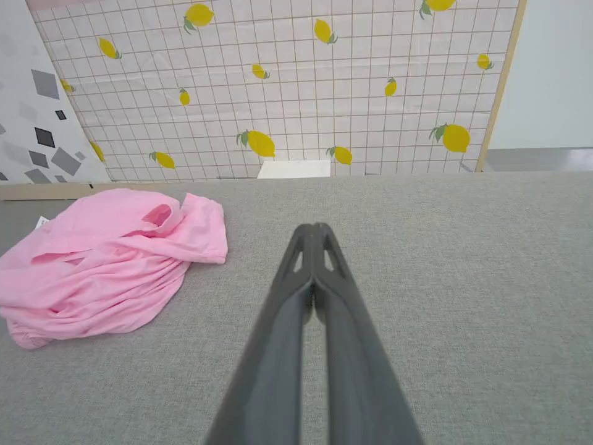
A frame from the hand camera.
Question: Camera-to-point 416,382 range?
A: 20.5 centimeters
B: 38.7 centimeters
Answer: A: 20.5 centimeters

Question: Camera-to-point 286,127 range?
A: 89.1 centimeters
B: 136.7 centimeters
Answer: A: 89.1 centimeters

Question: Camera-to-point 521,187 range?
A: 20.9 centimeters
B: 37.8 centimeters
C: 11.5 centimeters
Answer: B: 37.8 centimeters

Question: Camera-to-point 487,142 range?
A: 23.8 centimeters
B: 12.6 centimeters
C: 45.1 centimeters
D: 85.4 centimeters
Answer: D: 85.4 centimeters

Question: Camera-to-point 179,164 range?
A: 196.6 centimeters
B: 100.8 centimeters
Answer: B: 100.8 centimeters

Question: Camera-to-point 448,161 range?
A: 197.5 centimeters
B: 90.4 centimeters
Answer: B: 90.4 centimeters

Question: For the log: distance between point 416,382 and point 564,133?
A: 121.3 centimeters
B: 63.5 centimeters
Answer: A: 121.3 centimeters

